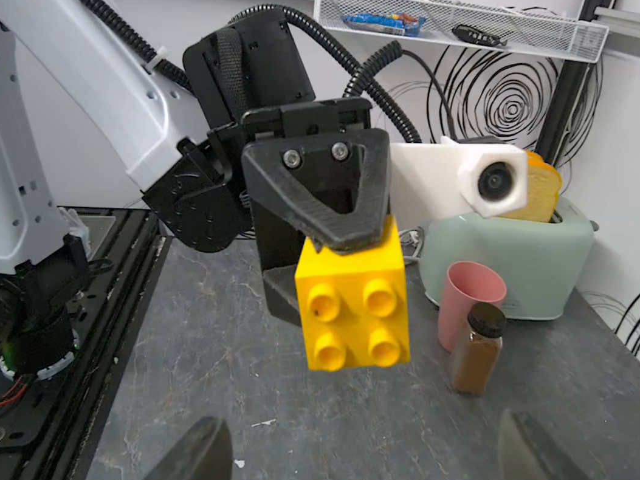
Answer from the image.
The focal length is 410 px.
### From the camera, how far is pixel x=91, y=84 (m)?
0.278

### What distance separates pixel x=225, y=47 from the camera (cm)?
23.8

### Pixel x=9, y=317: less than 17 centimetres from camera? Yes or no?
No.

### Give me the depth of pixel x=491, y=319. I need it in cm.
46.7

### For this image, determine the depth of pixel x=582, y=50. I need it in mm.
574

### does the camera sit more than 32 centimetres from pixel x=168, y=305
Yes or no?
Yes.

